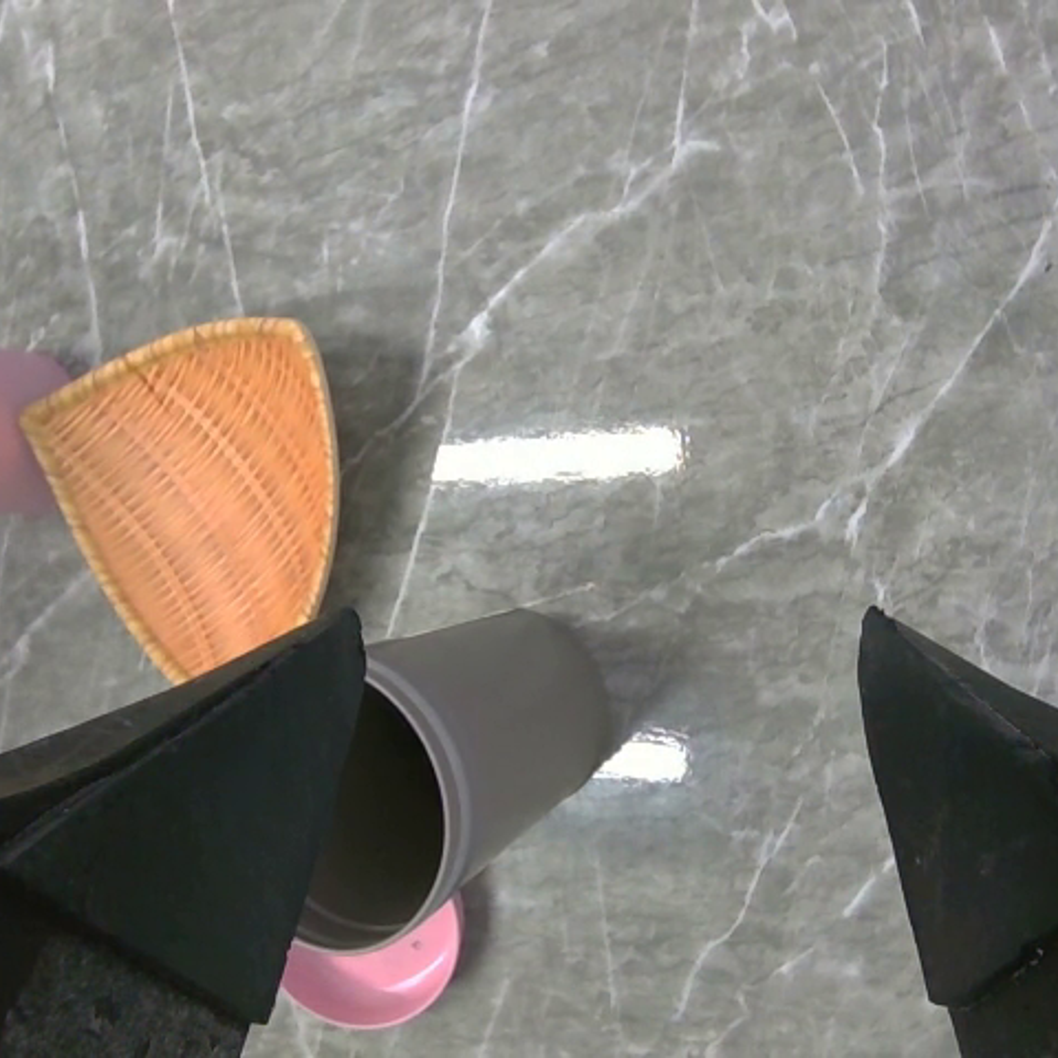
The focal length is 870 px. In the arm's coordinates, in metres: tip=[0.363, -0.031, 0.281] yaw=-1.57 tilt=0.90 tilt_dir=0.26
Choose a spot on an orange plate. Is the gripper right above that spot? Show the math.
Orange plate: at (201, 486)
Spot straight below the gripper: (810, 556)
Offset right in the image ~ -0.349 m
Offset up in the image ~ 0.036 m
Image right, in the arm's axes = (cos(yaw), sin(yaw)) = (cos(-1.57), sin(-1.57)) = (0.001, -1.000)
Image up, in the arm's axes = (-sin(yaw), cos(yaw)) = (1.000, 0.001)
Move = offset right * image right + offset up * image up = -0.349 * (0.001, -1.000) + 0.036 * (1.000, 0.001) = (0.036, 0.349) m
New position = tip + move = (0.363, -0.031) + (0.036, 0.349) = (0.399, 0.318) m
Distance to move = sqrt(0.036**2 + 0.349**2) = 0.351 m
Lined up (within 0.02 m)? 0.351 >= 0.02, so no
